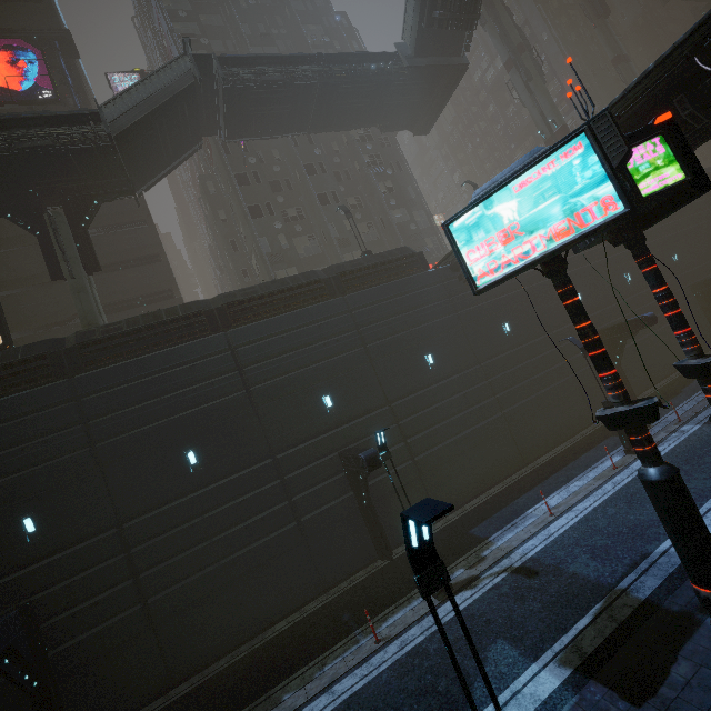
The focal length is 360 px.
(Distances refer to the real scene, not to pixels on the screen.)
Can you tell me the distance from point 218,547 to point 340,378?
8.57 m

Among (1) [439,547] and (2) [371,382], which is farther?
(2) [371,382]

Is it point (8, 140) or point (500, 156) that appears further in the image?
point (500, 156)

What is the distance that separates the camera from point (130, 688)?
12.3 m

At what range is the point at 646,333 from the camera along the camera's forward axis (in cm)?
2444

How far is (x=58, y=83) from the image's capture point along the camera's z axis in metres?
28.1

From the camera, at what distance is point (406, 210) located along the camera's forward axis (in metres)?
33.2

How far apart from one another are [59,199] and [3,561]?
17780 millimetres

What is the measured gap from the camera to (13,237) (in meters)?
23.9

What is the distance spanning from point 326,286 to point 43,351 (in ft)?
40.0

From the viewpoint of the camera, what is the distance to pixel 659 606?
8000 millimetres

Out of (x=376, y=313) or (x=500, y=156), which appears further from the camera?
(x=500, y=156)

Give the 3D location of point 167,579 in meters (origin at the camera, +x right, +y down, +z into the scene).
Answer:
(-6.98, 8.29, 13.17)

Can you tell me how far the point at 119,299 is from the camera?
26.0m

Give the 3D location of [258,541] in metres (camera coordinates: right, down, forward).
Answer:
(-3.95, 7.55, 14.43)

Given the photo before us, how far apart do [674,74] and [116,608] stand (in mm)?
24200

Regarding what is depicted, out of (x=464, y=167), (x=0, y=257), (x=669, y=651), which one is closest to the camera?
(x=669, y=651)

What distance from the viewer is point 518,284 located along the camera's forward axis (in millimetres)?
21875

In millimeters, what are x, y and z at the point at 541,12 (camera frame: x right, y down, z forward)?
(25190, -46396, 48125)

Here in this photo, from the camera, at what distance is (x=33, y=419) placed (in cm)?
1310

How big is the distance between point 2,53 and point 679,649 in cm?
4448

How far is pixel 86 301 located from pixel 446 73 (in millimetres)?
27764

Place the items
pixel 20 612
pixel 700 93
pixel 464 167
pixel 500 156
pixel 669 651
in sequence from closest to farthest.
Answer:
pixel 669 651
pixel 700 93
pixel 20 612
pixel 500 156
pixel 464 167
